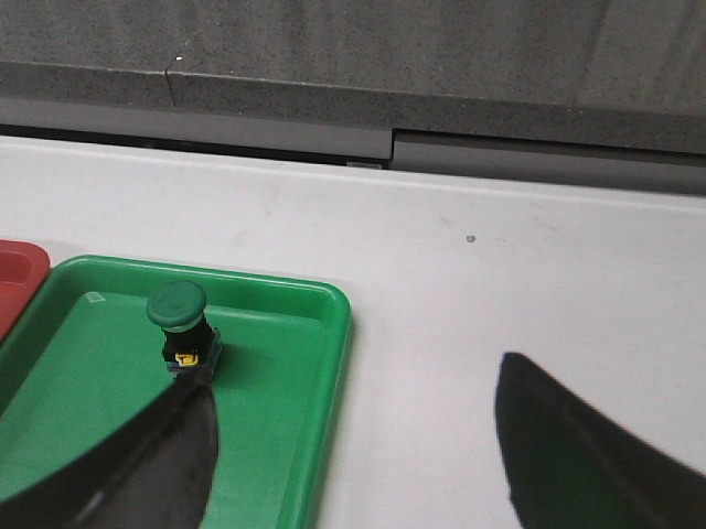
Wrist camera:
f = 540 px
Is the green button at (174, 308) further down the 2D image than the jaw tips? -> no
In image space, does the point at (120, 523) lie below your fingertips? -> yes
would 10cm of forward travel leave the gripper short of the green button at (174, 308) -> yes
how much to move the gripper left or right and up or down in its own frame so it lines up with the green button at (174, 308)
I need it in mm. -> left: 119mm; down: 89mm
